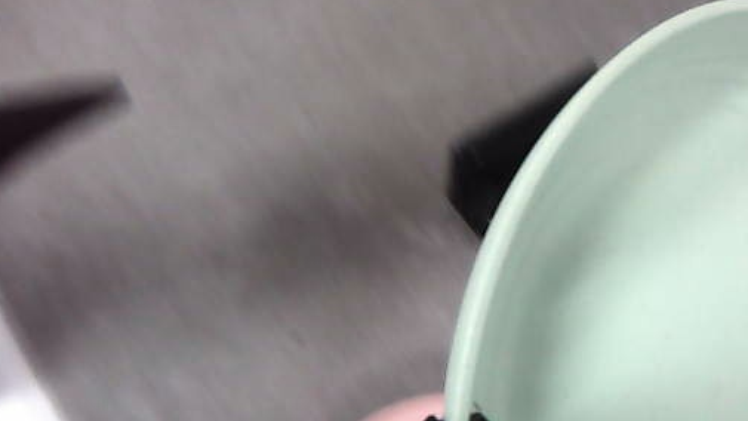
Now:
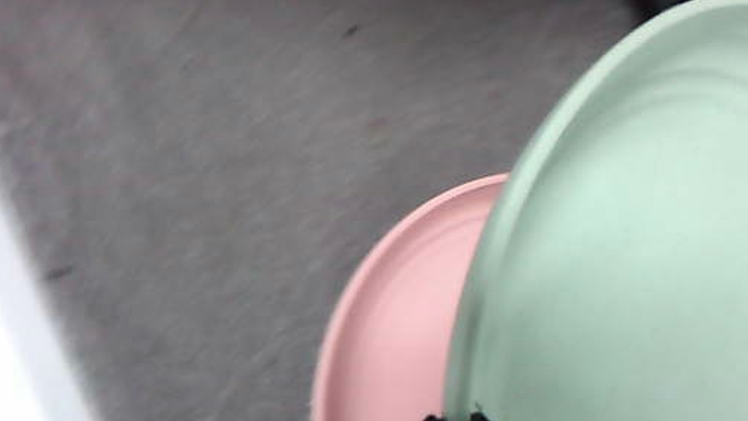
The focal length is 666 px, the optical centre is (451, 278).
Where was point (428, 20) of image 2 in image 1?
[348, 316]
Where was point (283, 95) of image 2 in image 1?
[263, 399]
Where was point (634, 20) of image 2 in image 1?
hidden
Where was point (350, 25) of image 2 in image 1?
[298, 339]
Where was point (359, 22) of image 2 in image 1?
[303, 335]
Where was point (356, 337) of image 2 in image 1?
out of view
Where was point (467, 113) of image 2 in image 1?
[385, 370]
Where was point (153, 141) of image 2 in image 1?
out of view
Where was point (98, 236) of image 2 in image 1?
out of view
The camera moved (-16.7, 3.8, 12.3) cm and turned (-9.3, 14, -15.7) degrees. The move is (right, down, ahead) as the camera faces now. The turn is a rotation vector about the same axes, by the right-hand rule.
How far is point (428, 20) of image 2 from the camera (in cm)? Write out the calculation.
In image 1: (348, 316)
Lens distortion: small
Corrected for the turn = (348, 316) rotated by (9.3, -14, 15.7) degrees = (180, 152)
Disparity in x = 180 - 428 = -248 px
Pixels from centre = 180 - 451 = -271 px
Depth = (focal length × move right - pixels from centre × move ahead) / disparity = (666 × (-16.7) - (-271) × 12.3) / (-248) = (-11122.2 - (-3333.3)) / (-248) = -7788.9 / (-248) = 31.4 cm
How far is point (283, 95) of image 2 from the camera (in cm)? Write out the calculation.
In image 1: (263, 399)
Lens distortion: small
Corrected for the turn = (263, 399) rotated by (9.3, -14, 15.7) degrees = (61, 213)
Disparity in x = 61 - 283 = -222 px
Pixels from centre = 61 - 451 = -390 px
Depth = (focal length × move right - pixels from centre × move ahead) / disparity = (666 × (-16.7) - (-390) × 12.3) / (-222) = (-11122.2 - (-4797)) / (-222) = -6325.2 / (-222) = 28.5 cm
